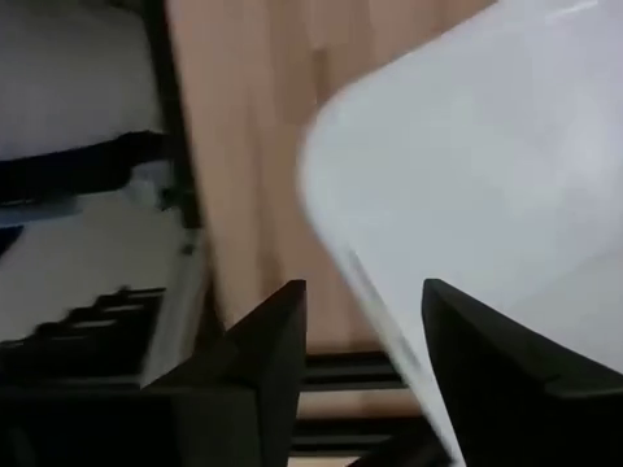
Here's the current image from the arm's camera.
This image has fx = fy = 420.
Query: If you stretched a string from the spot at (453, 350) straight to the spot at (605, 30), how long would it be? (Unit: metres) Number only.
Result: 0.250
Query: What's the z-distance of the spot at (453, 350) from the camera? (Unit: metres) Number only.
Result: 0.084
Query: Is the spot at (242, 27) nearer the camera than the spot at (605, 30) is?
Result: No
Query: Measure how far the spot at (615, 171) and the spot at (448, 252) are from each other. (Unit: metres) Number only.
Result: 0.112
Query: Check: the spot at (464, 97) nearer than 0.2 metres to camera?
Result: No
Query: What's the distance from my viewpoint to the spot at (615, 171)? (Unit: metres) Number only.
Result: 0.247
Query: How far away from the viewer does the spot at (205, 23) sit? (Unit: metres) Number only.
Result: 0.284
